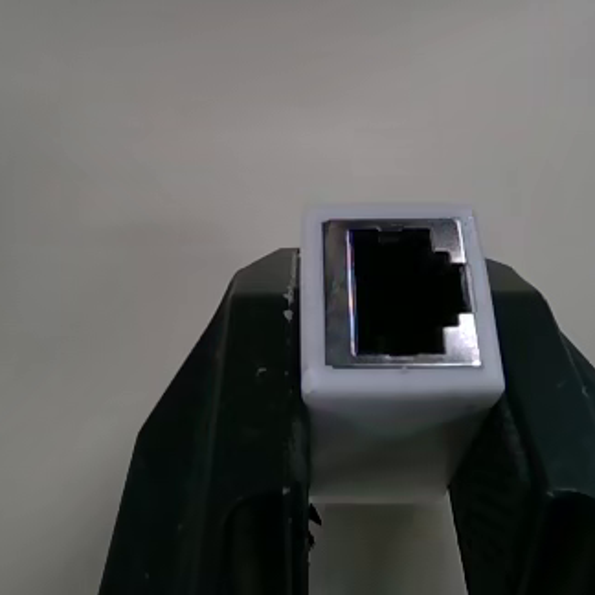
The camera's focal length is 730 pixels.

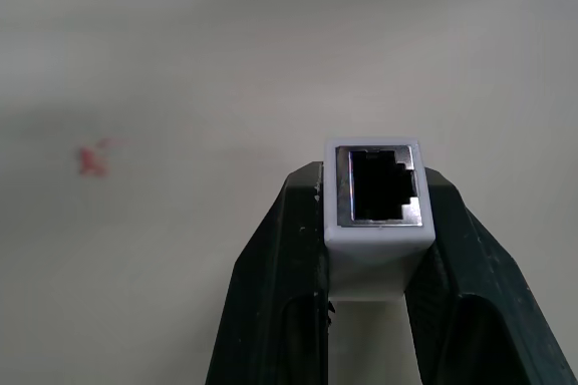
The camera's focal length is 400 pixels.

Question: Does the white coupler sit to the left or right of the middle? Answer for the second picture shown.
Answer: right

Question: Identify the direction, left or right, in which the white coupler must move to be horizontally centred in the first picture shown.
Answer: left

